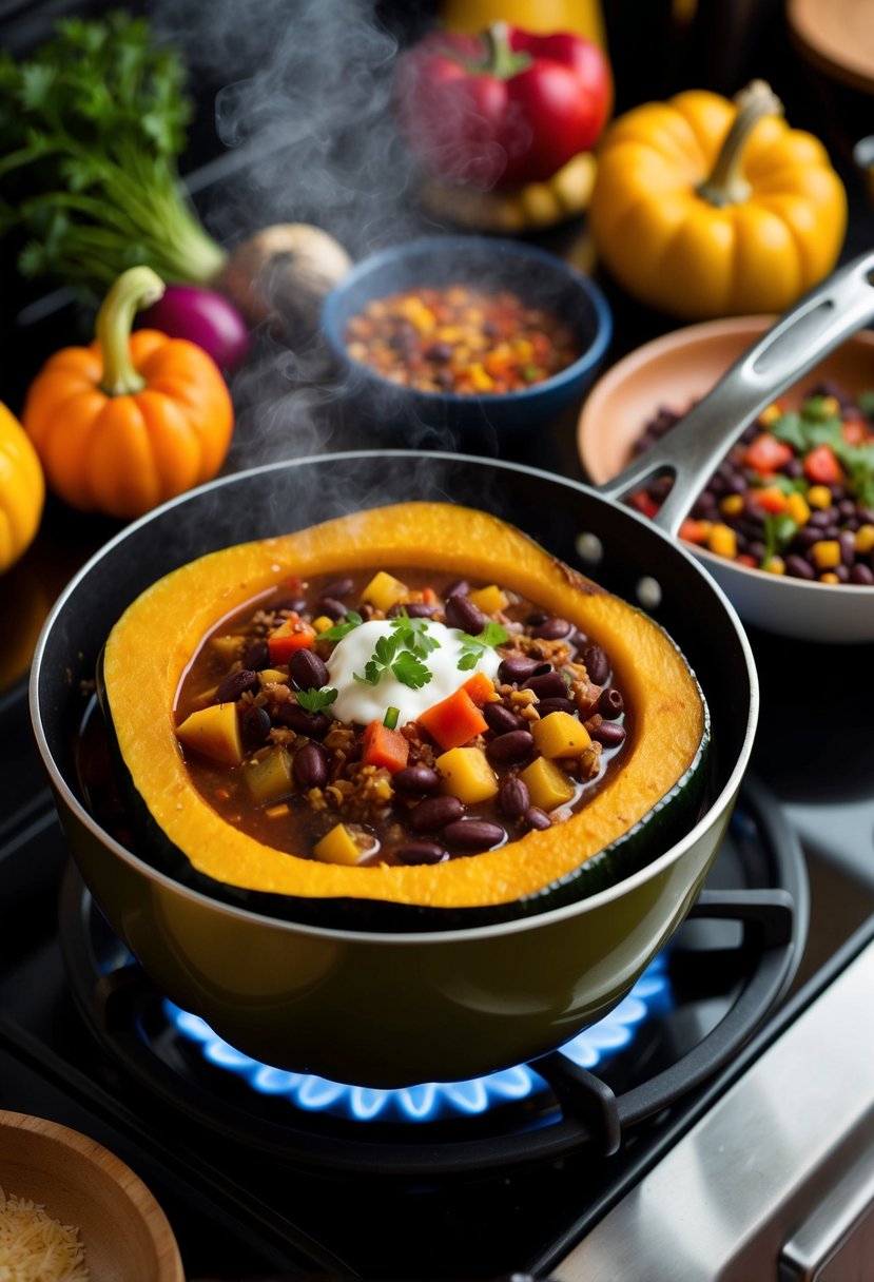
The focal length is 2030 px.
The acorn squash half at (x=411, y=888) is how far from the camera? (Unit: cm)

57 cm

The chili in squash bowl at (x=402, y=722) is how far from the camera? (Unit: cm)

63 cm

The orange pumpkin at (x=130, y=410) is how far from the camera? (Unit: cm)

85 cm

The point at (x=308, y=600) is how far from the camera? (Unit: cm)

69 cm

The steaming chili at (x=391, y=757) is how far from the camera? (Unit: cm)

61 cm

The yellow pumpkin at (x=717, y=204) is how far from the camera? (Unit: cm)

100 cm

